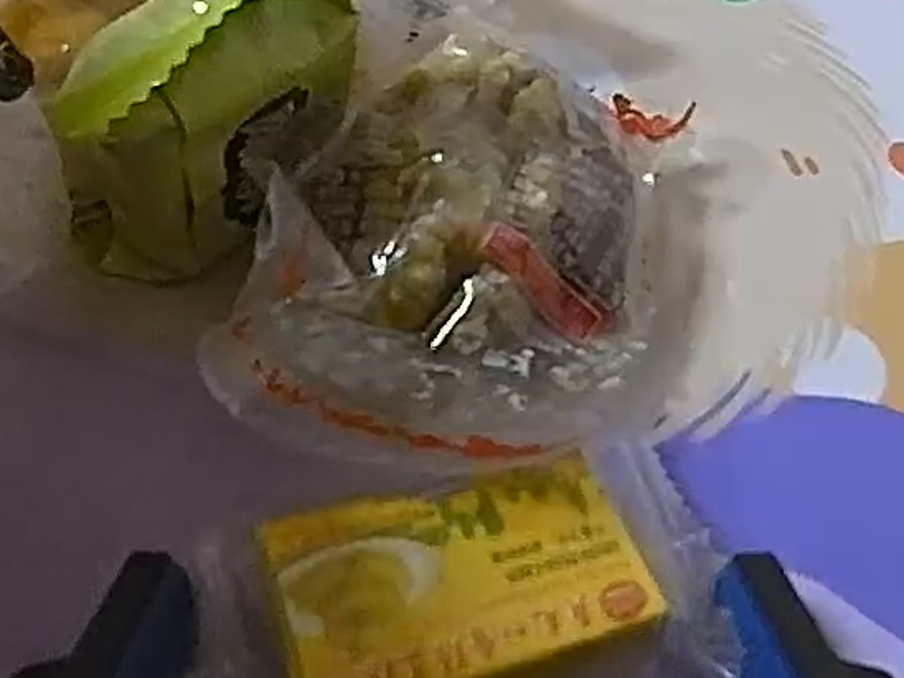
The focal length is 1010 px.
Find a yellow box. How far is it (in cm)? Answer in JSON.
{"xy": [424, 617], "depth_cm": 10.6}
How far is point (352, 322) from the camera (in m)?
0.128
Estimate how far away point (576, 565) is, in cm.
11.1
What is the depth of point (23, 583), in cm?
12.8
